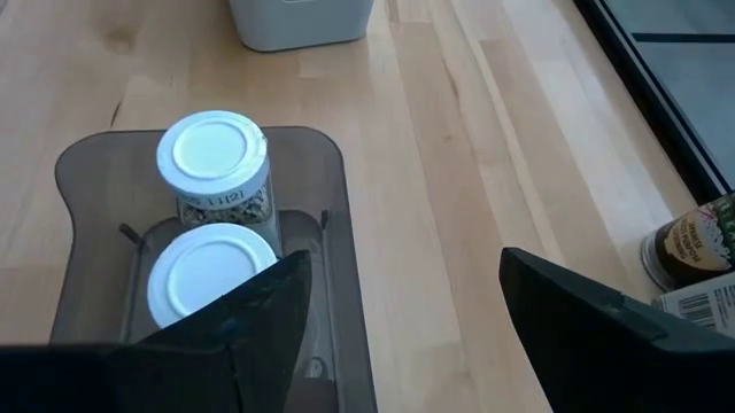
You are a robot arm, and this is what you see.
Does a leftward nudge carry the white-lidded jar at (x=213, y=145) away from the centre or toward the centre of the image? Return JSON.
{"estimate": "away from the centre"}
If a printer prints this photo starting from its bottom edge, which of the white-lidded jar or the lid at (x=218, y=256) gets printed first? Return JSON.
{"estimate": "the lid"}
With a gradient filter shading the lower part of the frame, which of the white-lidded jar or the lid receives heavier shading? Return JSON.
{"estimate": "the lid"}
